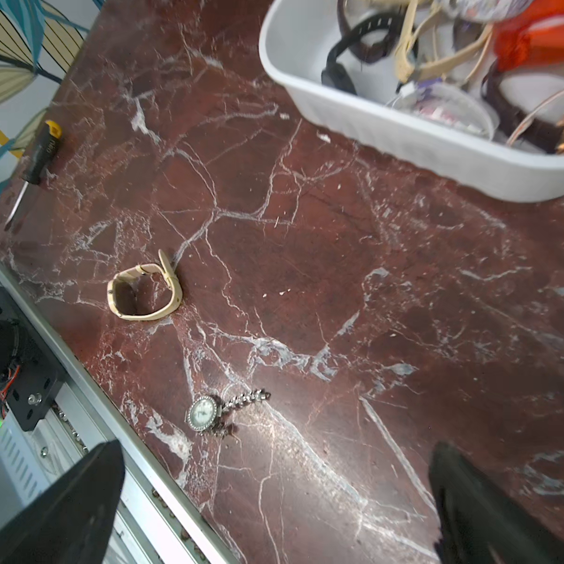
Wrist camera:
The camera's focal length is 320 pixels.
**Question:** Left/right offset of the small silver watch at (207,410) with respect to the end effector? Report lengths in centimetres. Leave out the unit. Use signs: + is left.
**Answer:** 5.1

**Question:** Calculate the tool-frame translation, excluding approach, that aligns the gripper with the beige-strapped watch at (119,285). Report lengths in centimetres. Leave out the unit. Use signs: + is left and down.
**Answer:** 15.0, 5.8

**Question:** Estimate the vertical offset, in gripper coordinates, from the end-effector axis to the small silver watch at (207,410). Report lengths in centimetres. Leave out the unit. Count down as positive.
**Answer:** 11.4

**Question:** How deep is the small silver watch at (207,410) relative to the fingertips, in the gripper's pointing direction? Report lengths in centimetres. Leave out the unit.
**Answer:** 12.0

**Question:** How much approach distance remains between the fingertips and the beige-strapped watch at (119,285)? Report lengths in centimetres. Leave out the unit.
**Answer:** 21.3

